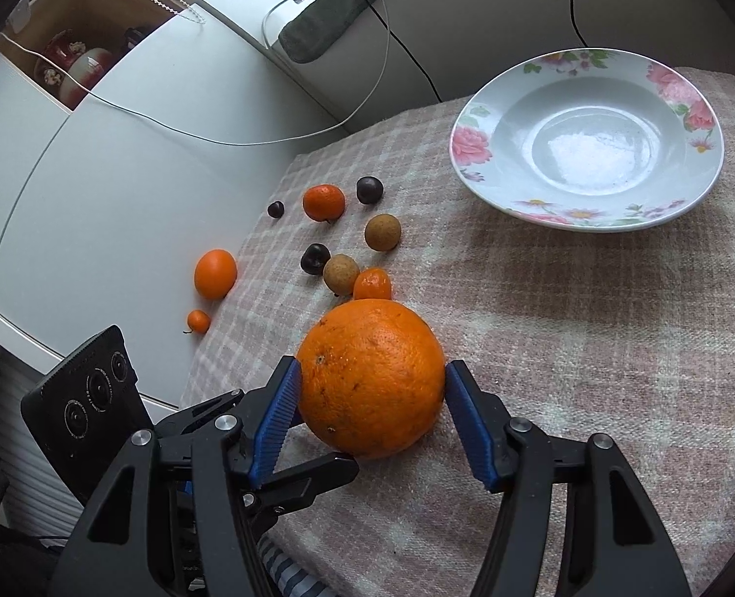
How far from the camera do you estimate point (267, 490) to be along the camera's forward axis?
0.103 meters

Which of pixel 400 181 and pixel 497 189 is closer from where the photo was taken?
pixel 497 189

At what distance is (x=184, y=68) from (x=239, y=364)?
0.480 m

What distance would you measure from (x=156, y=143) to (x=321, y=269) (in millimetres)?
356

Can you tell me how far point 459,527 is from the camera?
0.099 meters

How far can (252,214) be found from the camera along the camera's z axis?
0.462m

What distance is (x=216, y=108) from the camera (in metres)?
0.380

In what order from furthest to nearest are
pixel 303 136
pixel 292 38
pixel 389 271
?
pixel 303 136 → pixel 292 38 → pixel 389 271

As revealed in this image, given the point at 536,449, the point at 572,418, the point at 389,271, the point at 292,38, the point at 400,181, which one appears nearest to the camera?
the point at 536,449

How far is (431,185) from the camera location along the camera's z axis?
21.8 centimetres

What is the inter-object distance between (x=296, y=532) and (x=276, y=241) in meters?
0.321

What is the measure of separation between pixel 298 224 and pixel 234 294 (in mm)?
130

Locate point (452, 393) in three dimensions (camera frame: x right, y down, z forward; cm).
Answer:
(3.2, 3.6, 10.6)

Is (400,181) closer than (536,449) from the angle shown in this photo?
No

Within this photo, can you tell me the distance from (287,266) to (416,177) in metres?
0.159

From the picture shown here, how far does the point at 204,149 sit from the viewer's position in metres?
0.386

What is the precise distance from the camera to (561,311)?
0.388ft

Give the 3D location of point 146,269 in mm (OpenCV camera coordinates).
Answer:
(-326, -40, 355)

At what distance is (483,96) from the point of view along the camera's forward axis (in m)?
0.176

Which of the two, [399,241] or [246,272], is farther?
[246,272]

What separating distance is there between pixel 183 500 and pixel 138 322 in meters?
0.368

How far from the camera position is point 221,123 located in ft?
1.293

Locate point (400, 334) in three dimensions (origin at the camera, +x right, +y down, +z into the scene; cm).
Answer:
(1.3, 1.4, 11.4)
